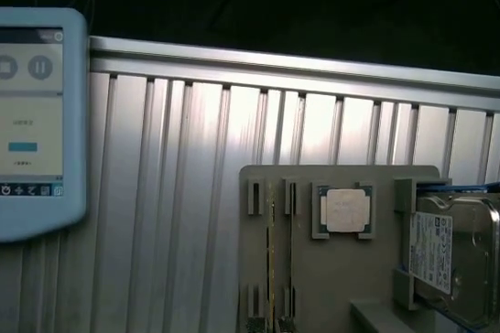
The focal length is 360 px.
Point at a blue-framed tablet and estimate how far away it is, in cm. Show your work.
Location: (20, 57)
Endpoints: (21, 8), (21, 239)
Size in pixels = 239 - 8 = 231 px
True size ≈ 22.2 cm
Depth = focal length · true size / size in pixels = 360 · 22.2 / 231 = 34.6 cm
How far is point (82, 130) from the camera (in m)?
0.350
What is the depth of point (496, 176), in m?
0.378
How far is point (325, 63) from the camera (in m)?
0.373
